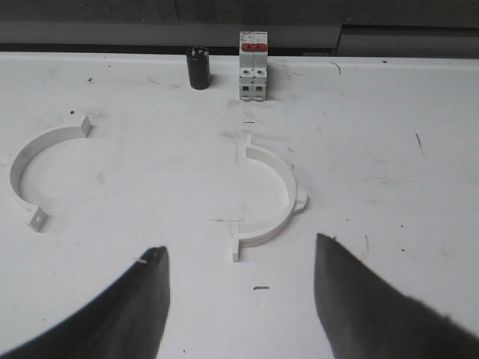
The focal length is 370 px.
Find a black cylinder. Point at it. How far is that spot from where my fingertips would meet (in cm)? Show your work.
Where the fingertips would meet: pixel (246, 271), depth ≈ 11.7 cm
Black cylinder: pixel (197, 54), depth ≈ 47.6 cm
Forward = object depth - fingertip depth = 47.6 - 11.7 = 35.9 cm
Right of the fingertips ≈ -5.4 cm
Down from the fingertips ≈ -18.2 cm
Total distance = √(forward² + right² + down²) = √(35.9² + (-5.4)² + (-18.2)²) = 40.6 cm
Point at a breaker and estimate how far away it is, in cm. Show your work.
Pixel: (253, 43)
Edges: (252, 99), (253, 32)
Size in pixels = √((253 - 252)² + (99 - 32)²) = 67 px
Actual size ≈ 8.4 cm
Depth = focal length · actual size / size in pixels = 370 · 8.4 / 67 = 46.4 cm
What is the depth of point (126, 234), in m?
0.39
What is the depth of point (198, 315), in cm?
33.9
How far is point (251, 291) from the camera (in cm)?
35.1
